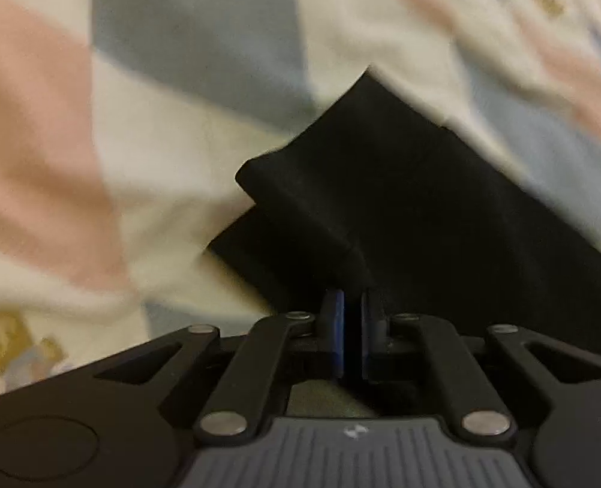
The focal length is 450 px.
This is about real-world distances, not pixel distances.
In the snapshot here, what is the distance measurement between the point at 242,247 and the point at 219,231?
1.6 cm

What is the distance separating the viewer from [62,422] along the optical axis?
0.06 m

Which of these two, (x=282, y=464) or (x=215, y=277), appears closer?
(x=282, y=464)

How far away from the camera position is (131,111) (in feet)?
0.66

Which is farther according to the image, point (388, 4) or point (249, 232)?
point (388, 4)

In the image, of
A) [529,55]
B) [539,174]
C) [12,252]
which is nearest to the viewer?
[12,252]

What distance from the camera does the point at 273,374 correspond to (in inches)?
3.14

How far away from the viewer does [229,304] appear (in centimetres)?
18.9

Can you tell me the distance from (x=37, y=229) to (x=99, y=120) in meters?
0.06

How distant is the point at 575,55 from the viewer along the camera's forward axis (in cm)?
34.3

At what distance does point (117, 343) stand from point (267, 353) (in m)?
0.11

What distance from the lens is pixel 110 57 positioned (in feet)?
0.65

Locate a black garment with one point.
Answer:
(424, 212)

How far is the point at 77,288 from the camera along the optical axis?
0.17m

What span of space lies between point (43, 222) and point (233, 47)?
127mm

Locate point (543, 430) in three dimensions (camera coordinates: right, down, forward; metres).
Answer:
(0.035, 0.029, 0.056)

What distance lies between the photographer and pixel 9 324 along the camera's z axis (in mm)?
157

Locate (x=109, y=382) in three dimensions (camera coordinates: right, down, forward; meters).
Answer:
(-0.034, 0.025, 0.073)
